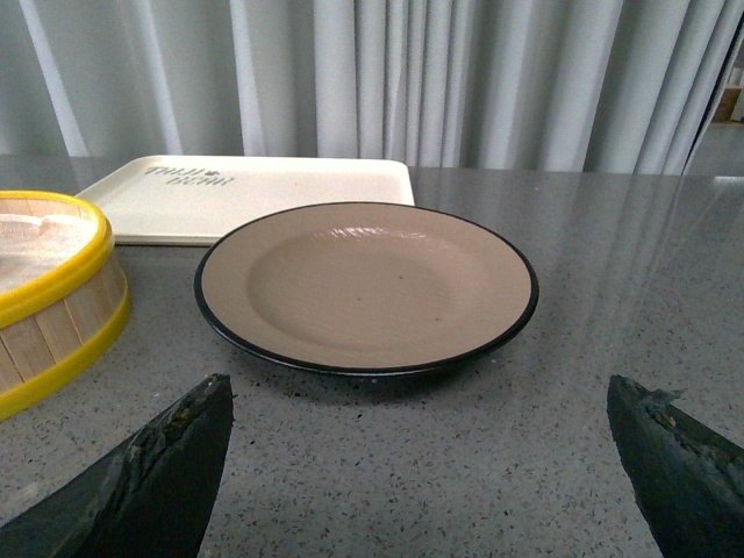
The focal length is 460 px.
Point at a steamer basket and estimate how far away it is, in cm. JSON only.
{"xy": [52, 302], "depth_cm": 25.8}
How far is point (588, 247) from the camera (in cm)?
46.6
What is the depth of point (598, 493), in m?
0.220
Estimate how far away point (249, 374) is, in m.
0.289
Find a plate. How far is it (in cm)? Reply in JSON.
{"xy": [366, 285], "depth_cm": 34.1}
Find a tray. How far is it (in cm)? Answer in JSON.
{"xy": [250, 192], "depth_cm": 58.9}
